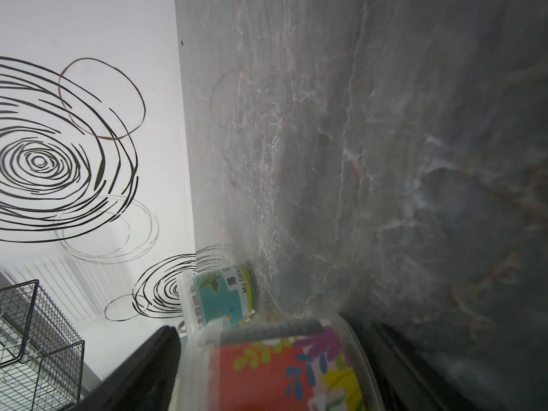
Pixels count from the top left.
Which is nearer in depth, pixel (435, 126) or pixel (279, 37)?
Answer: The closer one is pixel (435, 126).
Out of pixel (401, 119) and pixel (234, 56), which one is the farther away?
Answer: Pixel (234, 56) is the more distant one.
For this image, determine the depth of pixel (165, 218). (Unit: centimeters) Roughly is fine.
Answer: That's 57 cm.
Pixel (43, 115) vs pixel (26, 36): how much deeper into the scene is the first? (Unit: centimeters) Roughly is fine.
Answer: Pixel (43, 115) sits 5 cm further back.
